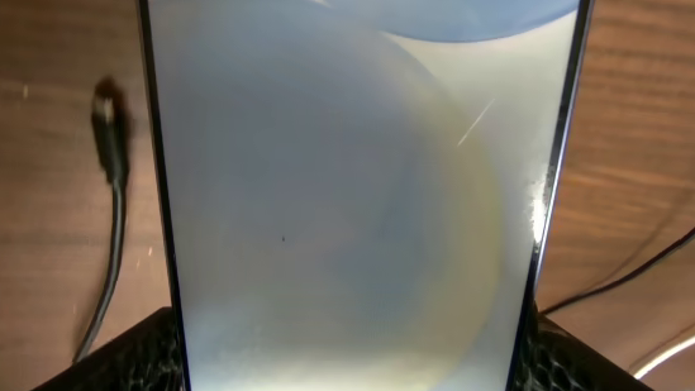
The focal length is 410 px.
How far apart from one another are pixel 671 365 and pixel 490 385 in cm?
63.9

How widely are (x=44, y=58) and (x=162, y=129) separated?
86mm

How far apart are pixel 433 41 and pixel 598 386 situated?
6.0 cm

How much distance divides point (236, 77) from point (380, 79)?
0.93 inches

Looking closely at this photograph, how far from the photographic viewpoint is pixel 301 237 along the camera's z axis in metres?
0.077

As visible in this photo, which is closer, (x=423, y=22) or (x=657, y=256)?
(x=423, y=22)

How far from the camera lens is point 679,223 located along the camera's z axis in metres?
0.267

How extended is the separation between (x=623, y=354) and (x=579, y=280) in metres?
0.251

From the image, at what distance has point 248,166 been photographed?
0.072m

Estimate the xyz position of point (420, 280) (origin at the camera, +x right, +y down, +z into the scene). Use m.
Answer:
(0.014, 0.016, 0.080)

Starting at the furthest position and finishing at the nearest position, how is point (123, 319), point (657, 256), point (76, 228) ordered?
1. point (657, 256)
2. point (123, 319)
3. point (76, 228)

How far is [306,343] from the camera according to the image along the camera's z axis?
0.276 feet

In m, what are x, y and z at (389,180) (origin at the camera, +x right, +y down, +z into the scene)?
(0.007, -0.003, 0.073)

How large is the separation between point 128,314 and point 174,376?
0.166 meters

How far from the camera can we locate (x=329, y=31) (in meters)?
0.064

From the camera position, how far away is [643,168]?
0.710 feet

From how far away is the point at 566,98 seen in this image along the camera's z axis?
7.0 cm

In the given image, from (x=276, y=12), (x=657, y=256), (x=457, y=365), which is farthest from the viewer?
(x=657, y=256)

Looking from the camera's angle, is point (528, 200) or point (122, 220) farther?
point (122, 220)

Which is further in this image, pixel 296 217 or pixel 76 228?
pixel 76 228

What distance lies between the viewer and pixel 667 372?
57.1 centimetres

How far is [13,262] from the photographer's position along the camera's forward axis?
0.185 m

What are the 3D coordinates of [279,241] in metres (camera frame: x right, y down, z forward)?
(-0.013, 0.008, 0.077)
